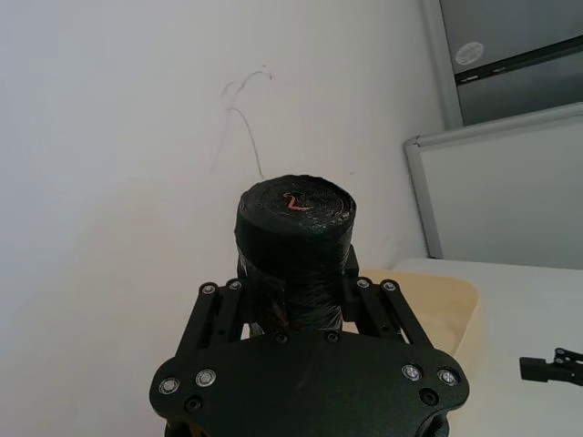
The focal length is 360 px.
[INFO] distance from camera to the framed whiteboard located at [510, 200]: 1010 millimetres.
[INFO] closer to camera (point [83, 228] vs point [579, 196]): Point [83, 228].
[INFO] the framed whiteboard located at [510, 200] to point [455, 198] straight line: 147 millimetres.
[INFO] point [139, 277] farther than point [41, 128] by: 72 millimetres.
